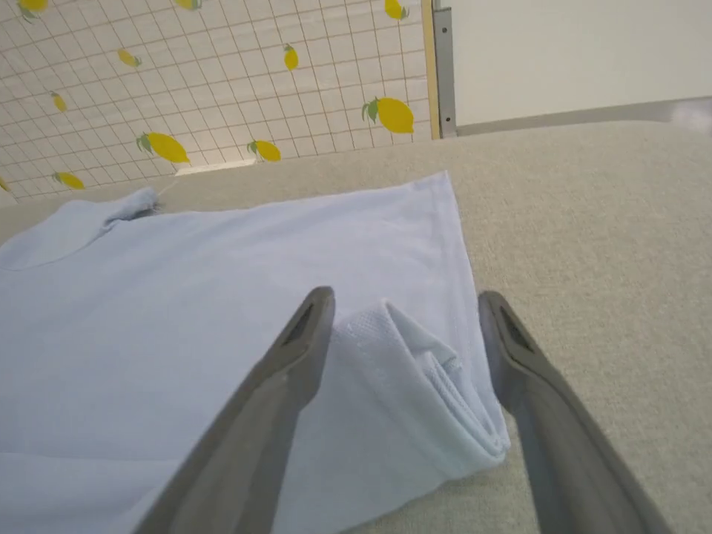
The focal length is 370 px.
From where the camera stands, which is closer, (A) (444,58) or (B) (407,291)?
(B) (407,291)

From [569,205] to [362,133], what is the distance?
0.699m

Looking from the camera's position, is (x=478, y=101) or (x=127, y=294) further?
(x=478, y=101)

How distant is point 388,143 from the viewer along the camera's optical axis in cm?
90.1

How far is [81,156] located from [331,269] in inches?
42.85

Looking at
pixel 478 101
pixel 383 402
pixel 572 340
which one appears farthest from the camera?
pixel 478 101

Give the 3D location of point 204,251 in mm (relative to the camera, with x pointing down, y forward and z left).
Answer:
(-12, 309, 121)

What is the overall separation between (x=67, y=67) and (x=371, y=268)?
3.283ft

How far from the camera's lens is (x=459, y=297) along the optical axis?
0.222 metres

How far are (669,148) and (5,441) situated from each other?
1.805 feet

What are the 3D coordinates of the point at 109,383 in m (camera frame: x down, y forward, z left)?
(0.072, 0.238, 0.151)

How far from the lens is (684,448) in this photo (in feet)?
0.483

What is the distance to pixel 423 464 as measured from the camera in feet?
0.482

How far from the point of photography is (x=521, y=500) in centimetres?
14.9

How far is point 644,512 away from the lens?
0.048 m

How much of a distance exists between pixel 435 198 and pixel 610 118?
1.004 meters

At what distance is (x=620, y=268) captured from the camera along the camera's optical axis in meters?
0.218

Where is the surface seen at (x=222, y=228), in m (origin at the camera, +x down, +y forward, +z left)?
(-0.032, 0.323, 0.111)

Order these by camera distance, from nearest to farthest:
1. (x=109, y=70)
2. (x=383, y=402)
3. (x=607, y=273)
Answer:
(x=383, y=402) → (x=607, y=273) → (x=109, y=70)

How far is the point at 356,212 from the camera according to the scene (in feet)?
0.992

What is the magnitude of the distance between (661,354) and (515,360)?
0.162 metres

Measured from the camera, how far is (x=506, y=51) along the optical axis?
0.884m

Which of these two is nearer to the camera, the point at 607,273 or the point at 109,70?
the point at 607,273
